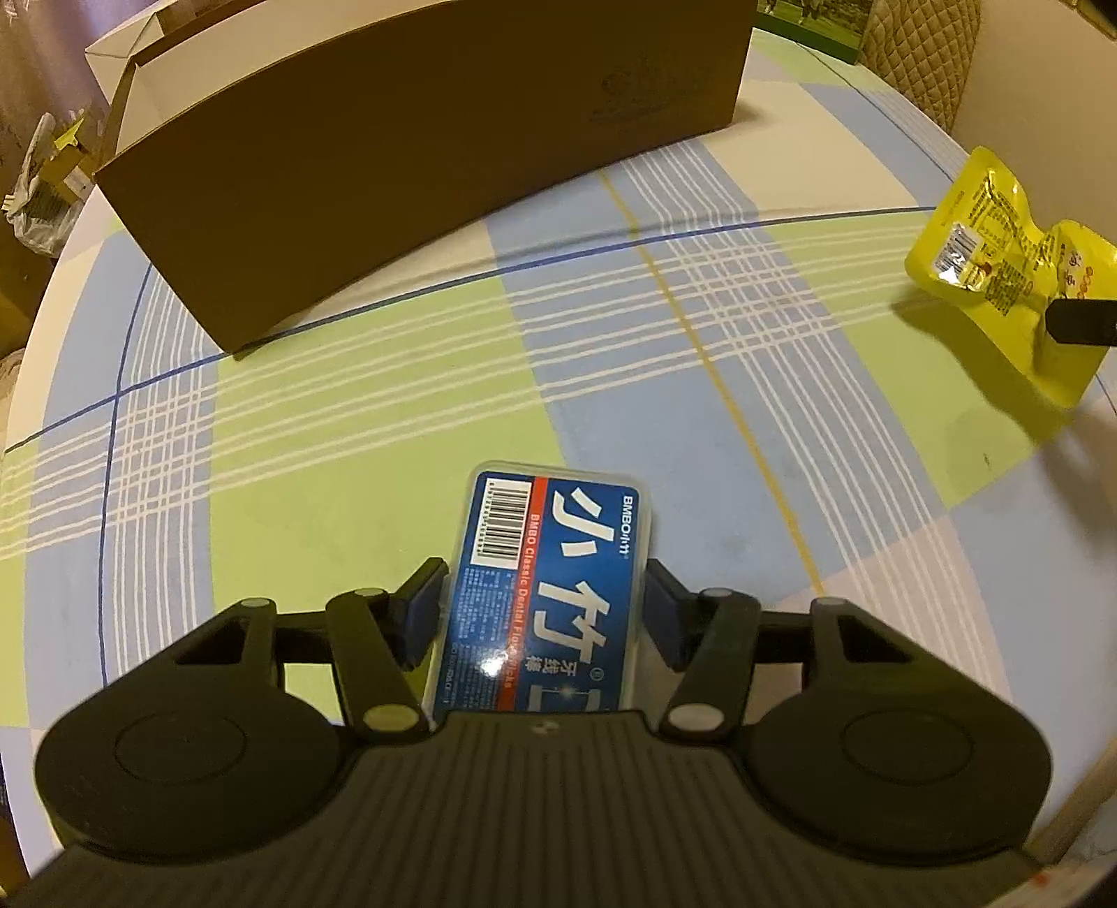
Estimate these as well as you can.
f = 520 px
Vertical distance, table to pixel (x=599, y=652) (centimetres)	3.6
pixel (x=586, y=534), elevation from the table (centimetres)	3.7
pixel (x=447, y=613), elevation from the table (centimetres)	3.6
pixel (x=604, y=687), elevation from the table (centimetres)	3.6
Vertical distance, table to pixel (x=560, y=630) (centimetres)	3.7
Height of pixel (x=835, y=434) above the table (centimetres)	0.0
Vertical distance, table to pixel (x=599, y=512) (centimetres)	3.6
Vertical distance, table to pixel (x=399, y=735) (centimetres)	10.5
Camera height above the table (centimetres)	17.2
